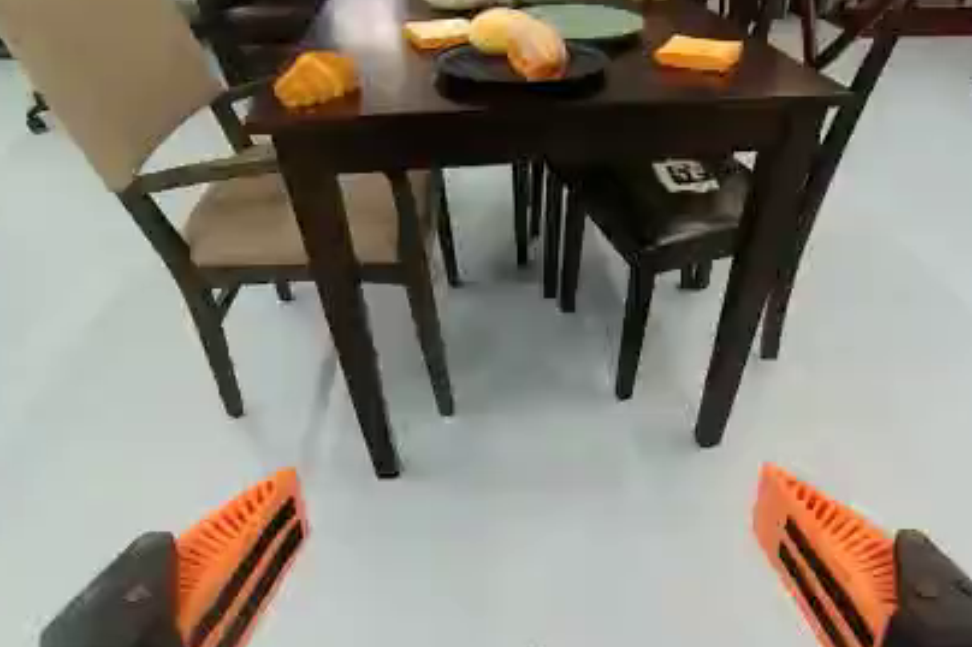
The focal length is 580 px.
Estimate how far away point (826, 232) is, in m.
1.971
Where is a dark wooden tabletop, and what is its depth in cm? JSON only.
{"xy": [463, 131], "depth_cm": 74.4}
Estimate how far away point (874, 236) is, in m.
1.953
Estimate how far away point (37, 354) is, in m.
1.488
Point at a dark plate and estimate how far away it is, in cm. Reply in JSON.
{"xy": [569, 80], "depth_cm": 77.5}
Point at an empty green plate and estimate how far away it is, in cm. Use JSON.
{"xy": [585, 20], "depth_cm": 104.4}
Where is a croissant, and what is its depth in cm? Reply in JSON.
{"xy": [316, 80], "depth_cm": 72.0}
